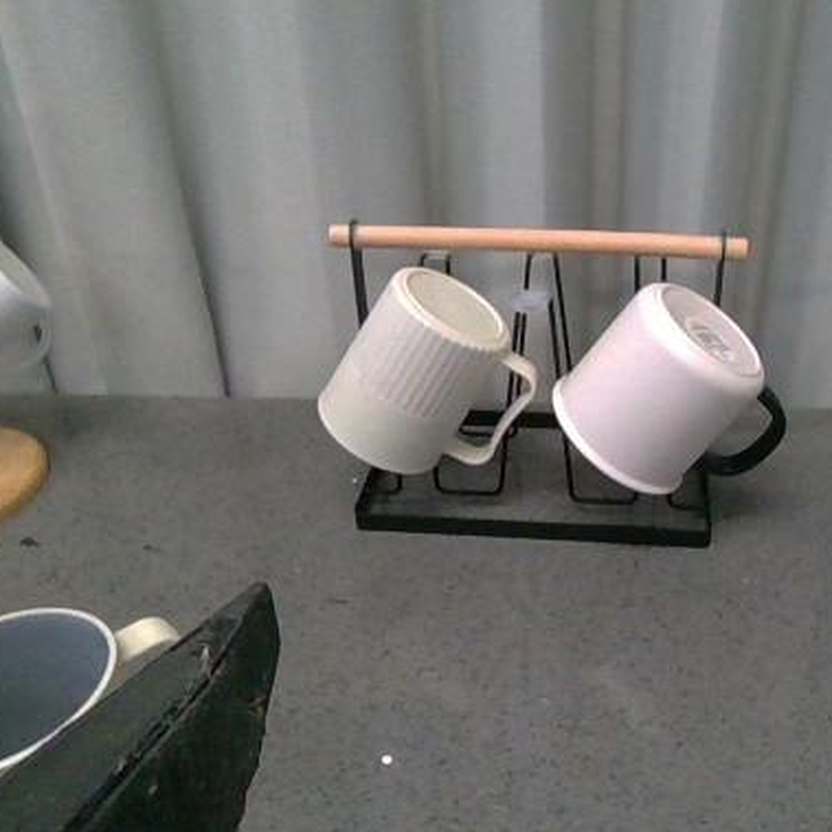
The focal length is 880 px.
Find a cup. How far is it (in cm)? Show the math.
Pixel: (398, 398)
Opposite edges: (376, 466), (485, 302)
Size in pixels = √((485 - 376)² + (466 - 302)²) = 197 px
True size ≈ 11.4 cm
Depth = focal length · true size / size in pixels = 880 · 11.4 / 197 = 50.9 cm
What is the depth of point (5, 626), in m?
0.351
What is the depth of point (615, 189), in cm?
65.1
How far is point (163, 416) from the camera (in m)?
0.677
